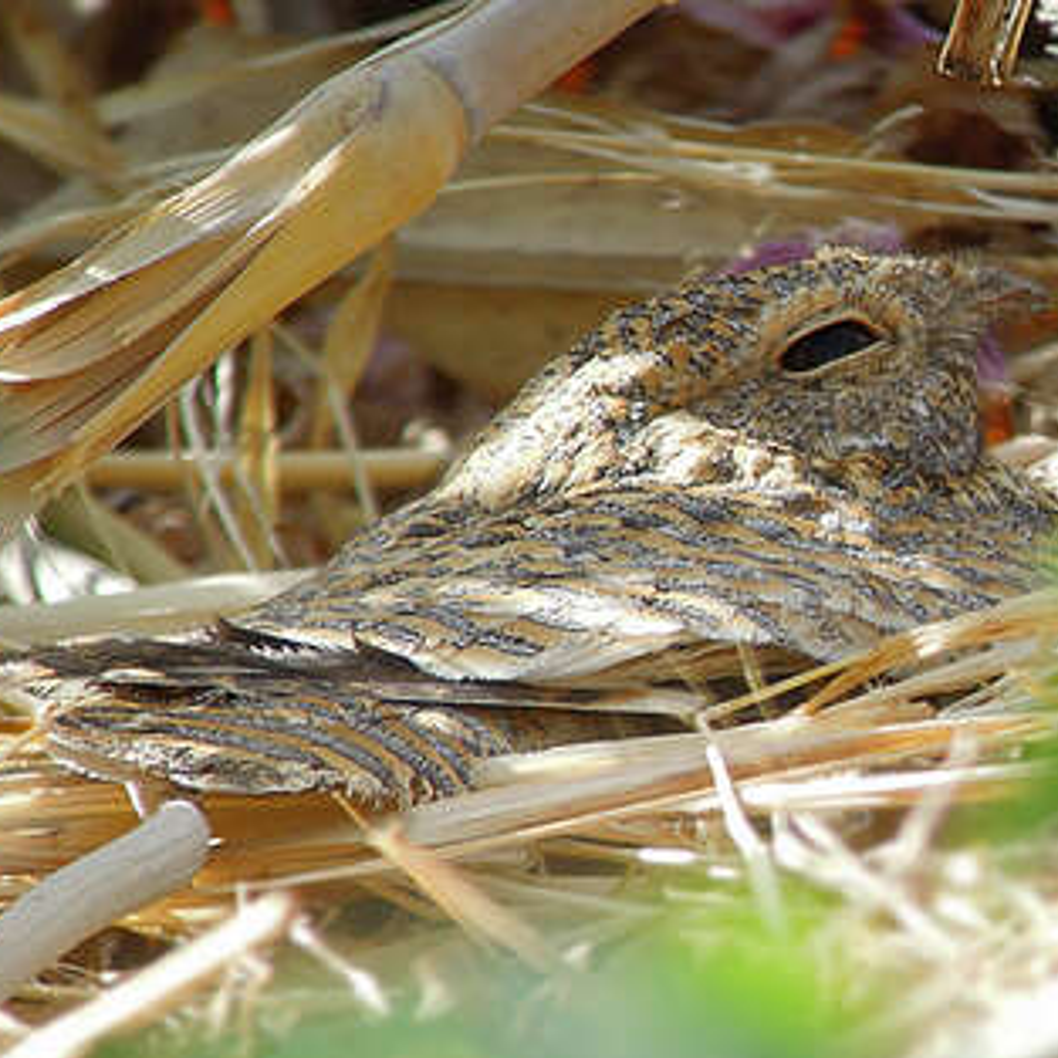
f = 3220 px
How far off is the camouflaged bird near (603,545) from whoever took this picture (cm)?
64.5 cm, roughly.
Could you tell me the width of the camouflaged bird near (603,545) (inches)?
Maybe 2.9 in.
